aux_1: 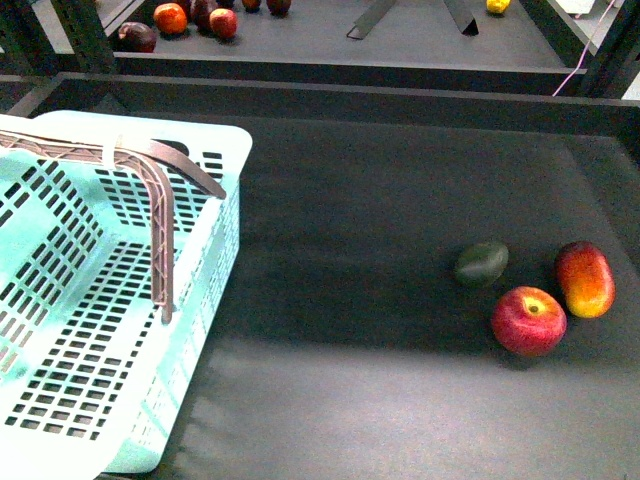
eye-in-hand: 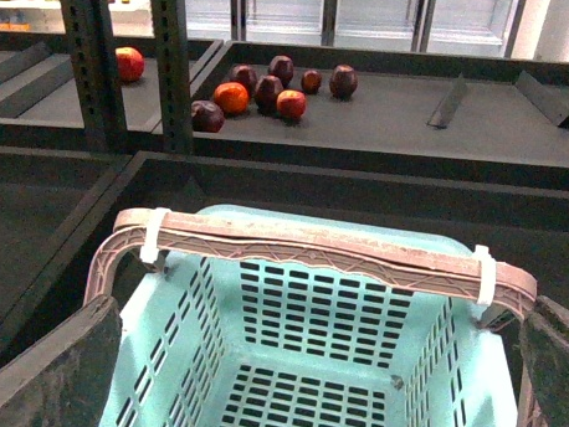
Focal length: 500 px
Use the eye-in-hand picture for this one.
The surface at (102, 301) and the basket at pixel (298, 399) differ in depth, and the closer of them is the surface at (102, 301).
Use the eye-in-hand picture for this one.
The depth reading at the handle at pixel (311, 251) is 297 millimetres.
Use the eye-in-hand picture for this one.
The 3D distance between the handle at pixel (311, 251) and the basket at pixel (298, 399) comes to 318 millimetres.
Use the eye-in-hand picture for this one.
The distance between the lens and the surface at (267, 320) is 578 millimetres.
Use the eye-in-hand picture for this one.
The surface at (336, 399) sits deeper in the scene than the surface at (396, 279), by 266 millimetres.
